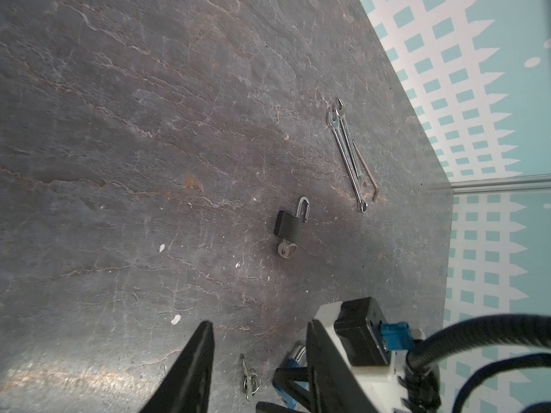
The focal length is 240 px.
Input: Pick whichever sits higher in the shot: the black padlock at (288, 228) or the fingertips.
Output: The black padlock at (288, 228)
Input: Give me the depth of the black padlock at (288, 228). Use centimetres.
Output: 28.3 centimetres
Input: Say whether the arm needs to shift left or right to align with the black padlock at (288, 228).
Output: Right
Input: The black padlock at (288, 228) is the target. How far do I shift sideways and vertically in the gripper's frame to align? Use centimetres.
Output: Right: 3.9 centimetres, down: 6.8 centimetres
